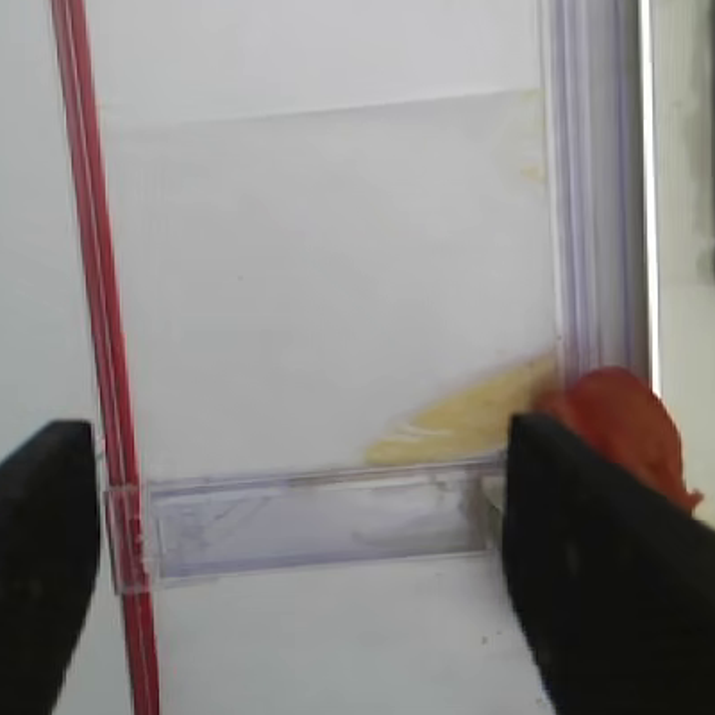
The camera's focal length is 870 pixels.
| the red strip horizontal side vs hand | left |
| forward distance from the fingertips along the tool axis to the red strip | 15 cm |
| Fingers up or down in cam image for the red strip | down |
